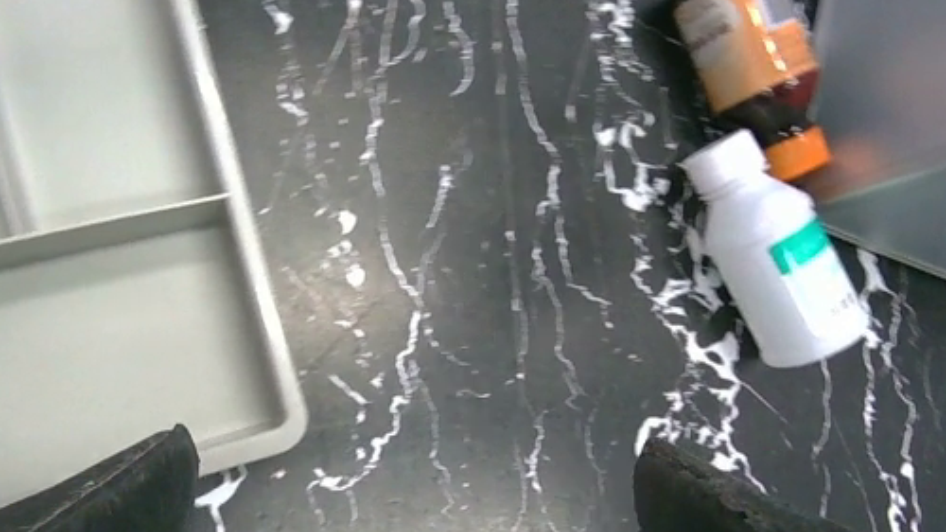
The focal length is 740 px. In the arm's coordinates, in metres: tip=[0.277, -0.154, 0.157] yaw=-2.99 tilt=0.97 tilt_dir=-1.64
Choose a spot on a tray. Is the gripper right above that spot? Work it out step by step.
Tray: pixel (48, 284)
Spot straight below the gripper: (304, 430)
Error right in the picture: about -0.091 m
Error up in the picture: about 0.051 m
Picture right, in the arm's axes = (cos(yaw), sin(yaw)) = (cos(-2.99), sin(-2.99)) = (-0.989, -0.151)
Picture up, in the arm's axes = (-sin(yaw), cos(yaw)) = (0.151, -0.989)
Move = error right * picture right + error up * picture up = -0.091 * (-0.989, -0.151) + 0.051 * (0.151, -0.989) = (0.098, -0.037) m
New position = tip + move = (0.277, -0.154) + (0.098, -0.037) = (0.375, -0.191) m
Length of the move = sqrt(0.098^2 + (-0.037)^2) = 0.105 m
Lined up (within 0.02 m)? 0.105 >= 0.02, so no
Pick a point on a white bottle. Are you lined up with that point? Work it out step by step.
White bottle: pixel (767, 243)
Spot straight below the gripper: (304, 430)
Error right in the picture: about 0.185 m
Error up in the picture: about 0.078 m
Picture right, in the arm's axes = (cos(yaw), sin(yaw)) = (cos(-2.99), sin(-2.99)) = (-0.989, -0.151)
Picture up, in the arm's axes = (-sin(yaw), cos(yaw)) = (0.151, -0.989)
Move = error right * picture right + error up * picture up = 0.185 * (-0.989, -0.151) + 0.078 * (0.151, -0.989) = (-0.171, -0.105) m
New position = tip + move = (0.277, -0.154) + (-0.171, -0.105) = (0.106, -0.259) m
Length of the move = sqrt((-0.171)^2 + (-0.105)^2) = 0.201 m
Lined up (within 0.02 m)? 0.201 >= 0.02, so no
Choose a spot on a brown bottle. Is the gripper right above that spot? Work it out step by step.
Brown bottle: pixel (746, 38)
Spot straight below the gripper: (304, 430)
Error right in the picture: about 0.176 m
Error up in the picture: about 0.162 m
Picture right, in the arm's axes = (cos(yaw), sin(yaw)) = (cos(-2.99), sin(-2.99)) = (-0.989, -0.151)
Picture up, in the arm's axes = (-sin(yaw), cos(yaw)) = (0.151, -0.989)
Move = error right * picture right + error up * picture up = 0.176 * (-0.989, -0.151) + 0.162 * (0.151, -0.989) = (-0.150, -0.187) m
New position = tip + move = (0.277, -0.154) + (-0.150, -0.187) = (0.127, -0.341) m
Length of the move = sqrt((-0.150)^2 + (-0.187)^2) = 0.240 m
Lined up (within 0.02 m)? 0.240 >= 0.02, so no
